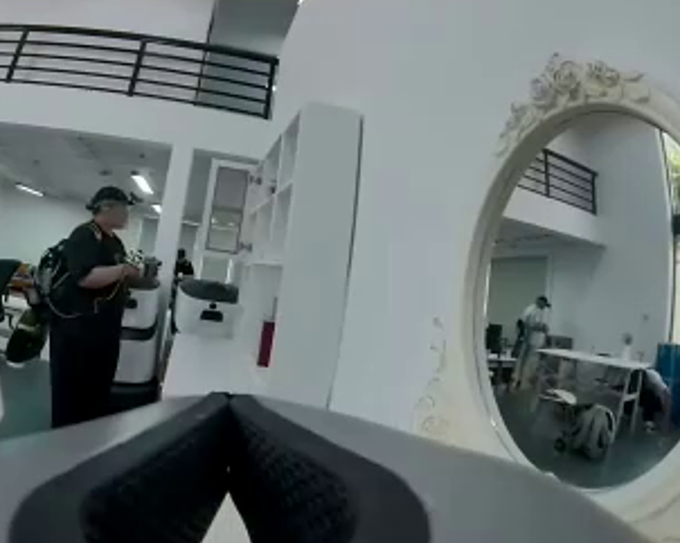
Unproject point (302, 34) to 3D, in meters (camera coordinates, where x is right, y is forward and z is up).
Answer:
(-0.186, 2.245, 1.778)

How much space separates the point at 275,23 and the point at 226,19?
1.940 ft

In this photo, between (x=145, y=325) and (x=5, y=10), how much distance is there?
4185 mm

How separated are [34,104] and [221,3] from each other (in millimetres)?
2447

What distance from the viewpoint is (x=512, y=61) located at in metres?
0.61

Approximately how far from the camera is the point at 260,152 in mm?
3000

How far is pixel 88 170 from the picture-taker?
134.84 inches

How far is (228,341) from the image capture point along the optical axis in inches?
81.11

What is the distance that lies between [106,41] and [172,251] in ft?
8.04

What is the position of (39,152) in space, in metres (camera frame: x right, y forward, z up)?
(-3.498, 2.842, 1.409)

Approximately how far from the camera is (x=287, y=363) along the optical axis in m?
1.18

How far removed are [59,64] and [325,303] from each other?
147.40 inches

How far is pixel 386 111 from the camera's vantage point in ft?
3.57

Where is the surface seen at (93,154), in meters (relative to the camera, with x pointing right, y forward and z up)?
(-2.677, 2.960, 1.300)

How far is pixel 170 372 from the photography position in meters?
1.21

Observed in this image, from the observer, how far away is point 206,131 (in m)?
2.84

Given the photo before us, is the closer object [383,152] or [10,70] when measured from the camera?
[383,152]

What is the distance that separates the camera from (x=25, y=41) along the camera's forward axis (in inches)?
83.63

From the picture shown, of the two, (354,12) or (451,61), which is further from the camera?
(354,12)

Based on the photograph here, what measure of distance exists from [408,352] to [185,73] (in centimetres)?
344.3

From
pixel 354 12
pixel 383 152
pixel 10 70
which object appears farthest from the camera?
pixel 10 70

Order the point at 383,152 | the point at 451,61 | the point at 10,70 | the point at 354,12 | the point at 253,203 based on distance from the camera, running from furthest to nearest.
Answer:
the point at 10,70, the point at 253,203, the point at 354,12, the point at 383,152, the point at 451,61

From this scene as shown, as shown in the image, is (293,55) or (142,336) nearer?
(142,336)
